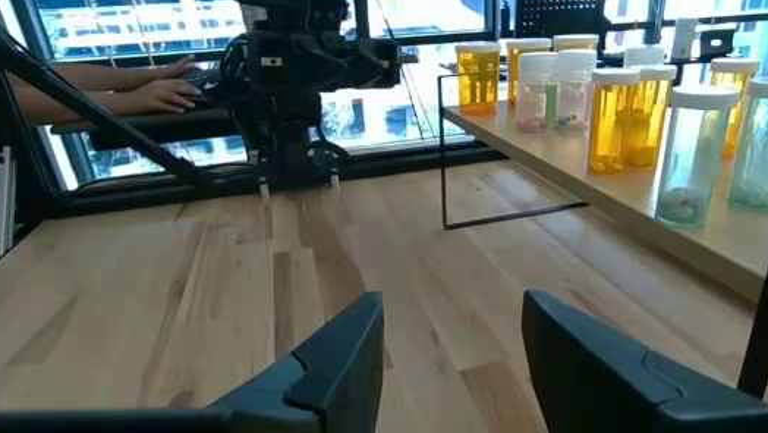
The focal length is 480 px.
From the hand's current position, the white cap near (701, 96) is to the right.
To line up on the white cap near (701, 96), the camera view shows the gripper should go up.
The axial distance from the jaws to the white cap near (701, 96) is 107 millimetres.
